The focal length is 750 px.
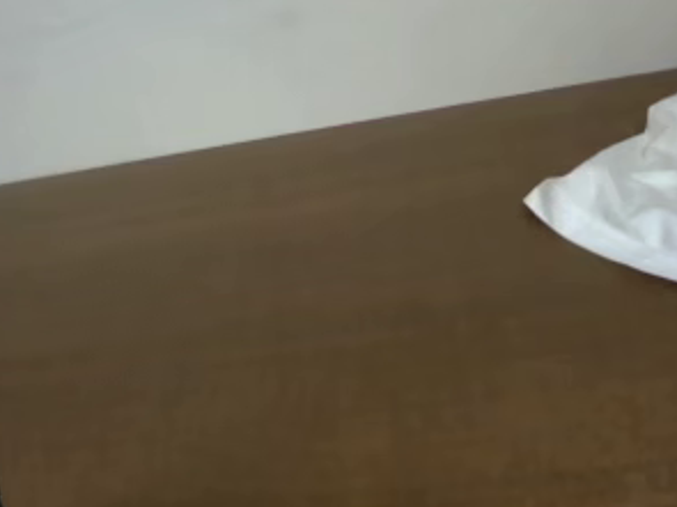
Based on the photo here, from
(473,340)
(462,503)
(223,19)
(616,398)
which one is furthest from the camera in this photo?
(223,19)

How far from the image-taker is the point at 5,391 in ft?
1.362

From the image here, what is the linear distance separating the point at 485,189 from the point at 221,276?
18.2 centimetres

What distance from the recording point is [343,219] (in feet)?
1.626

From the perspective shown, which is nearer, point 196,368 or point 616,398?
point 616,398

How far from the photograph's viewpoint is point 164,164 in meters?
0.635

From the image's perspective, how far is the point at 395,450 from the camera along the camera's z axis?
32.3 centimetres

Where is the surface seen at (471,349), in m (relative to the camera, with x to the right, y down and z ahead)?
(0.065, 0.047, 0.366)

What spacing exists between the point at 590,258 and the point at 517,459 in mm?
146

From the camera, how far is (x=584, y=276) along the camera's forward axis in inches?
15.58

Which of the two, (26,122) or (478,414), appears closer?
(478,414)

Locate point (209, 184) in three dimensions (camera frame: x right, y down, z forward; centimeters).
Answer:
(-10.0, -5.4, 58.2)

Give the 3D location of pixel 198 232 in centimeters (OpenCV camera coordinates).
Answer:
(-9.7, -1.5, 52.0)

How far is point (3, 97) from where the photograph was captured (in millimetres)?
629

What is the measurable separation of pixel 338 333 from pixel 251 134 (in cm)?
29.3

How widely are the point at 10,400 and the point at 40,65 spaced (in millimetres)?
322

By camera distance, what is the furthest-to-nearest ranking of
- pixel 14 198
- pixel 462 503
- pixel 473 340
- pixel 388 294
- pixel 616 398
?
pixel 14 198
pixel 388 294
pixel 473 340
pixel 616 398
pixel 462 503

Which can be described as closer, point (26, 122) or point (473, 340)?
point (473, 340)

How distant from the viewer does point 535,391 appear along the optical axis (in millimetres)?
336

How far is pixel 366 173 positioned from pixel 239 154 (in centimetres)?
13.0

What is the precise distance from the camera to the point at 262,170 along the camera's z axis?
23.10 inches

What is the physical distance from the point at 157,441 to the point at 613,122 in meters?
0.383

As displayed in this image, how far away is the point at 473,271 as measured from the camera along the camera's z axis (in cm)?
42.0
